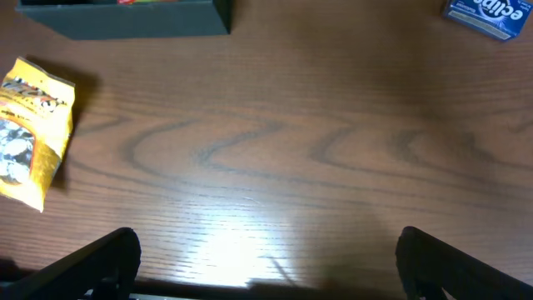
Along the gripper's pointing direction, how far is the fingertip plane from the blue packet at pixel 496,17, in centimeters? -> approximately 24.6 cm
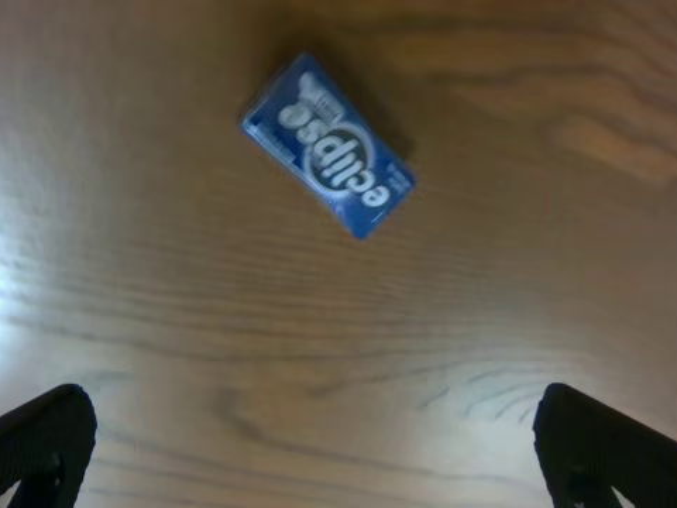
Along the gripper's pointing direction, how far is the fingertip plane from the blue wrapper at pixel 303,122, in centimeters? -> approximately 11.7 cm
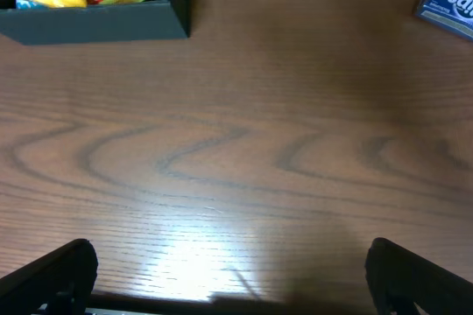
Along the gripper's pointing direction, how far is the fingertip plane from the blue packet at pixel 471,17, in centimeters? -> approximately 24.6 cm
